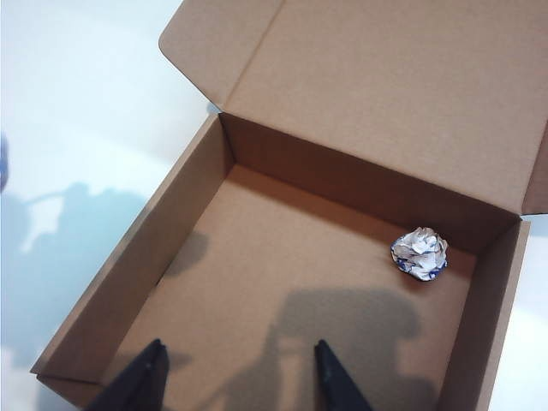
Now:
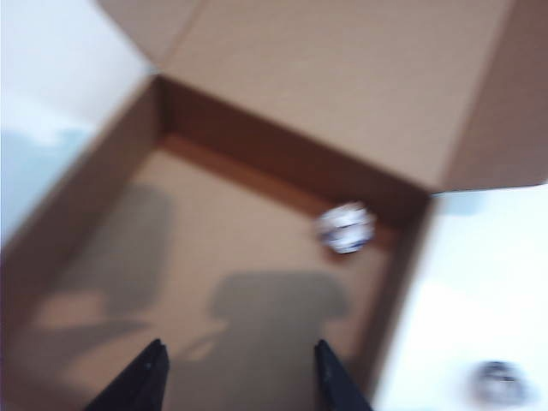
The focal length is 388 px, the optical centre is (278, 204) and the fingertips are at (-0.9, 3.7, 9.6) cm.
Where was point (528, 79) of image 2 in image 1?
out of view
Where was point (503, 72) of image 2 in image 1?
out of view
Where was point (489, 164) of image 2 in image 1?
out of view
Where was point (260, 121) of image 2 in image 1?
[325, 149]
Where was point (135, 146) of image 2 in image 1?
[206, 179]
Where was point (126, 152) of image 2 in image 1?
[197, 186]
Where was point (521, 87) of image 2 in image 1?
out of view
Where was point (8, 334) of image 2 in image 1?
[98, 358]
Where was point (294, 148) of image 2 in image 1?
[361, 175]
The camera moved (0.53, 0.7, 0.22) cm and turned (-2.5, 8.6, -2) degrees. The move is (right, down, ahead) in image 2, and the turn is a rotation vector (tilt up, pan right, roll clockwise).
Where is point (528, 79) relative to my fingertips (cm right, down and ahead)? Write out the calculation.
In image 1: out of view, so can't triangulate
Depth ≈ 23.1 cm
Right of the camera = (x - centre x) · depth / focal length = (528 - 278) · 23.1 / 388 = 14.9 cm
Down from the camera = (y - centre y) · depth / focal length = (79 - 204) · 23.1 / 388 = -7.4 cm
From the fingertips = (right, down, depth) - fingertips = (14.9, -7.4, 23.1) - (-0.9, 3.7, 9.6) = (15.8, -11.1, 13.5) cm
Between the fingers? no
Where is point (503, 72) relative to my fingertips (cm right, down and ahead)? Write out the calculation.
In image 1: out of view, so can't triangulate
Depth ≈ 24.6 cm
Right of the camera ≈ 14.1 cm
Down from the camera ≈ -8.3 cm
From the fingertips = (right, down, depth) - fingertips = (14.1, -8.3, 24.6) - (-0.9, 3.7, 9.6) = (15.0, -12.0, 15.0) cm
Between the fingers? no
